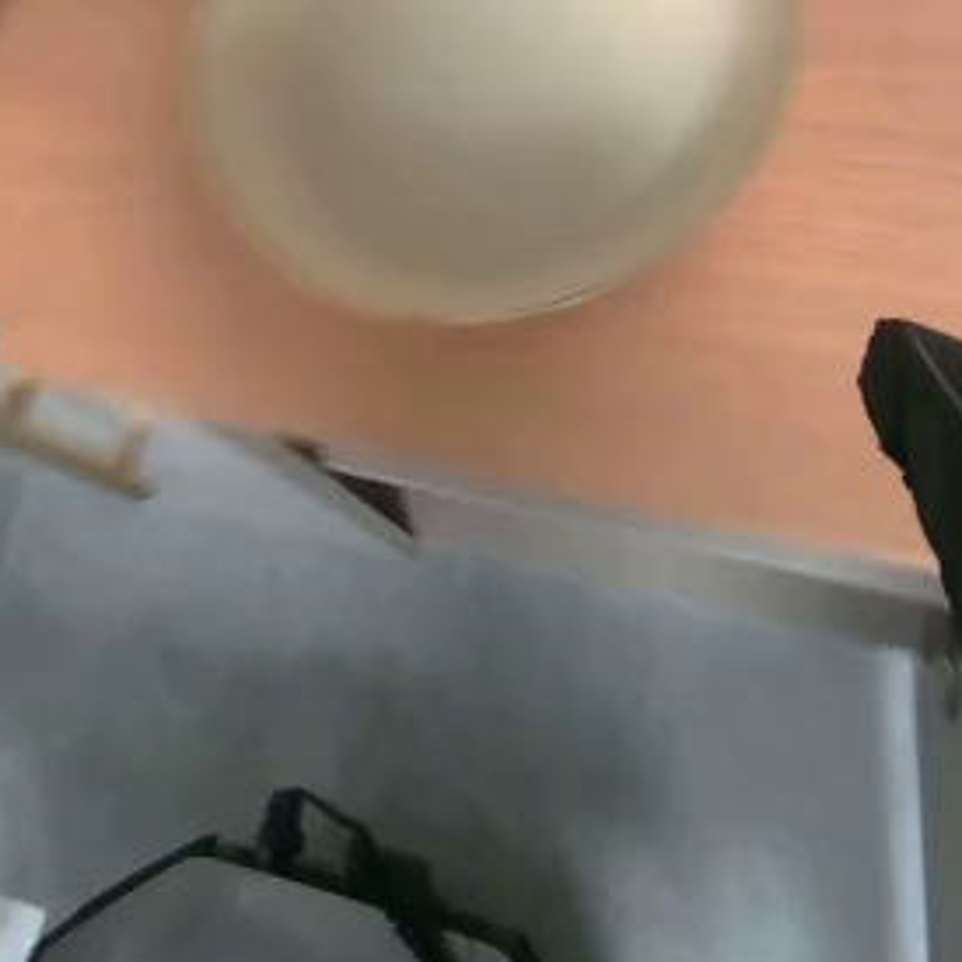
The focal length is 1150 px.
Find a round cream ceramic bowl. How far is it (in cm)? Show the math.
Location: (501, 22)
Opposite edges: (201, 50), (795, 50)
Apparent size = 795 − 201 = 594 px
Physical size ≈ 15.2 cm
Distance from the camera = focal length × physical size ÷ apparent size = 1150 × 15.2 ÷ 594 = 29.4 cm
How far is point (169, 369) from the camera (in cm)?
28.6
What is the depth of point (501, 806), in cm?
98.1
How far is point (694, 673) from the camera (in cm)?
97.1
